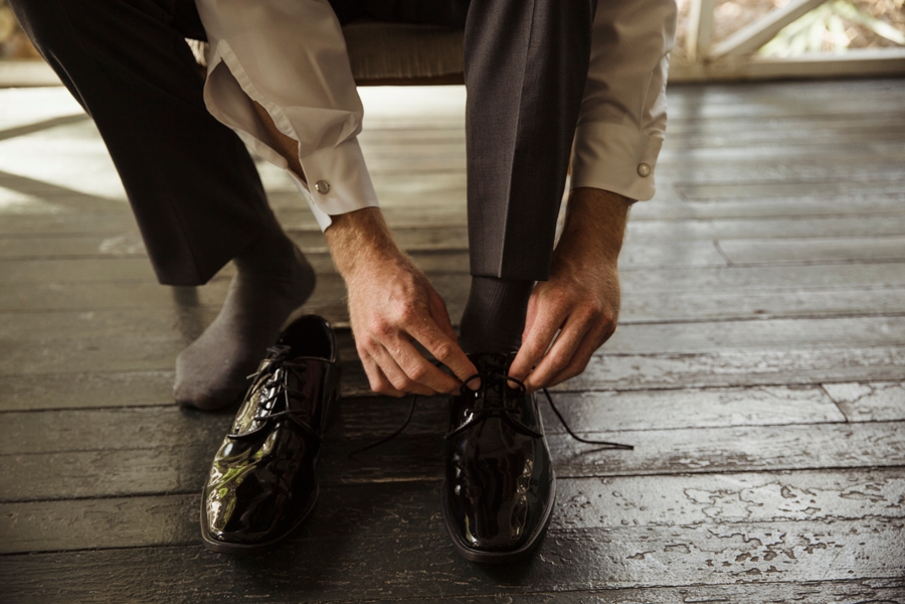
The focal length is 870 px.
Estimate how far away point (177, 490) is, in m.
0.834
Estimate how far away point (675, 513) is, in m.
0.799
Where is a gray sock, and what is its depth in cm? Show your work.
Location: (243, 323)
Edge pixels: (191, 406), (294, 245)
Size in the image = sqrt((294 - 191)^2 + (406 - 245)^2) = 191 px
Real size ≈ 21.5 cm
Depth = focal length * real size / size in the image = 870 * 21.5 / 191 = 97.9 cm
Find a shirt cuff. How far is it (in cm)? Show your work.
Location: (336, 181)
Edge pixels: (318, 223), (356, 138)
Size in the image = sqrt((356 - 318)^2 + (223 - 138)^2) = 93 px
Real size ≈ 8.5 cm
Depth = focal length * real size / size in the image = 870 * 8.5 / 93 = 79.5 cm
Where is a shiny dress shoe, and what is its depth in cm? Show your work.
Location: (274, 444)
Edge pixels: (231, 553), (320, 317)
Size in the image = sqrt((320 - 231)^2 + (553 - 317)^2) = 252 px
Real size ≈ 23.3 cm
Depth = focal length * real size / size in the image = 870 * 23.3 / 252 = 80.4 cm
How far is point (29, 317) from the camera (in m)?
1.117
